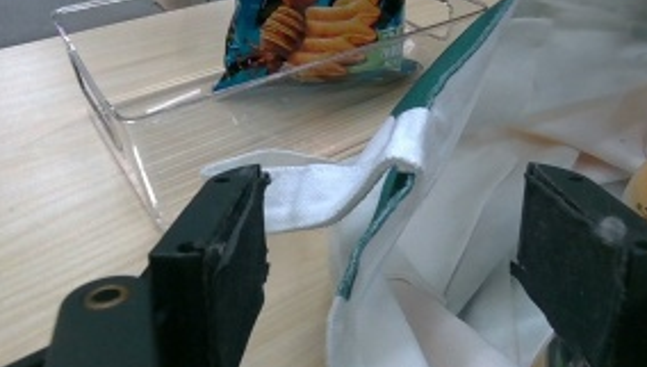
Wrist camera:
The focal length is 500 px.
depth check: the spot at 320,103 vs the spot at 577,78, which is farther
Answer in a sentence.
Between the spot at 320,103 and the spot at 577,78, the one lying at greater depth is the spot at 320,103.
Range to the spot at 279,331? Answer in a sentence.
Along the camera's viewing axis, the spot at 279,331 is 9 in out.
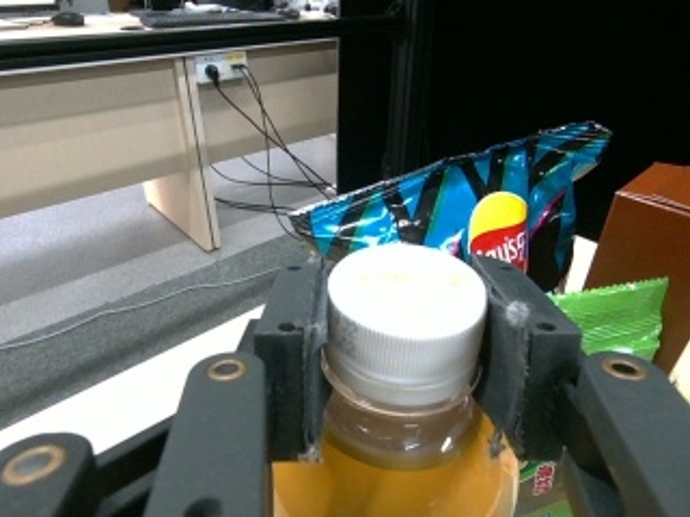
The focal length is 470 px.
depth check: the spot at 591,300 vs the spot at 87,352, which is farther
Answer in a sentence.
Between the spot at 591,300 and the spot at 87,352, the one lying at greater depth is the spot at 87,352.
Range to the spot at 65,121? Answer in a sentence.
Along the camera's viewing axis, the spot at 65,121 is 47 in out.
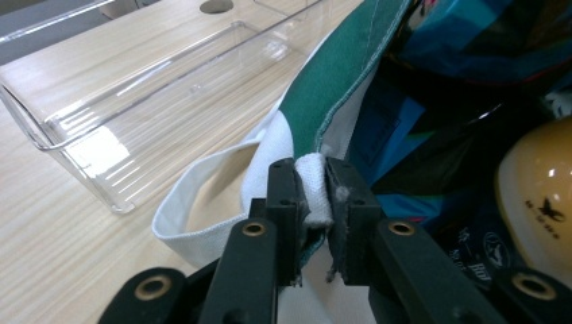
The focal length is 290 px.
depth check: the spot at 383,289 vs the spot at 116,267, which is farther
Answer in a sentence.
Between the spot at 383,289 and the spot at 116,267, the one lying at greater depth is the spot at 116,267.
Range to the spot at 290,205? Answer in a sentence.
Along the camera's viewing axis, the spot at 290,205 is 3 in out.
